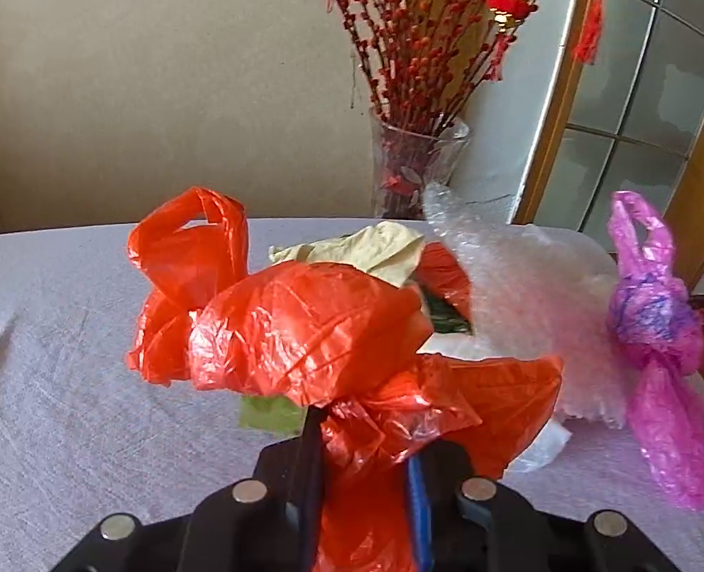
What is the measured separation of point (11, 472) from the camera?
168 millimetres

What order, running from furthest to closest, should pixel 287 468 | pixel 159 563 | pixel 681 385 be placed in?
pixel 681 385
pixel 287 468
pixel 159 563

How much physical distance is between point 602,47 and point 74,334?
145.9 centimetres

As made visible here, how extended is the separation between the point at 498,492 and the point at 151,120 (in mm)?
887

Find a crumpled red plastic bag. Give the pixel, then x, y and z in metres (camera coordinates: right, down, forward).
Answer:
(309, 336), at (-0.010, 0.011, 0.098)

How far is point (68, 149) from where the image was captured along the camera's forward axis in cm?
75.2

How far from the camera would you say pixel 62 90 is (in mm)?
667

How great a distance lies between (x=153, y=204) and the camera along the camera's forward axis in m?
0.879

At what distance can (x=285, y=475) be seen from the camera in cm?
8.2

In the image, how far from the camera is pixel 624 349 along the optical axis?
0.221 metres

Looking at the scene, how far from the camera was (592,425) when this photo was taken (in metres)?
0.237

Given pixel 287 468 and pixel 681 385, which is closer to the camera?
pixel 287 468

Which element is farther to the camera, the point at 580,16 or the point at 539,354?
the point at 580,16

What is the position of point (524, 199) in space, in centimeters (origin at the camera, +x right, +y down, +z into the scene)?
(42.3, -21.6, 100.5)

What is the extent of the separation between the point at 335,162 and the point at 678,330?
0.786 meters

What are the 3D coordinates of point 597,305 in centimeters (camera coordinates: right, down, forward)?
(15.4, 1.1, 24.2)

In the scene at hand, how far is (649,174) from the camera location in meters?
1.364

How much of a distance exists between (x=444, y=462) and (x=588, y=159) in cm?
153.1
